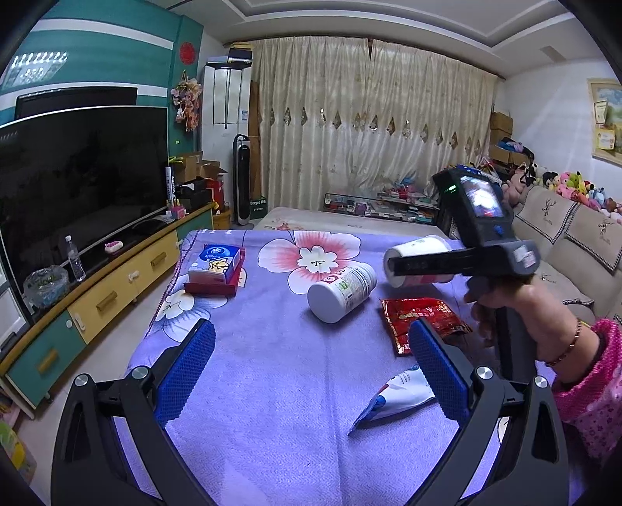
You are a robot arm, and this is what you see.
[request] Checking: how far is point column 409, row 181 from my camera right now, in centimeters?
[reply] Roughly 257.9 cm from the viewpoint.
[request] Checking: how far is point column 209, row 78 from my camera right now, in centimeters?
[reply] Roughly 173.6 cm from the viewpoint.
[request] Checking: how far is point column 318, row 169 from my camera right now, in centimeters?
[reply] Roughly 263.2 cm from the viewpoint.
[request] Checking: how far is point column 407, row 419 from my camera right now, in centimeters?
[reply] Roughly 14.8 cm from the viewpoint.
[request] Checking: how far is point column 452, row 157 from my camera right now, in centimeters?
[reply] Roughly 229.4 cm from the viewpoint.
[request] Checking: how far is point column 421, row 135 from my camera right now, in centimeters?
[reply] Roughly 227.9 cm from the viewpoint.
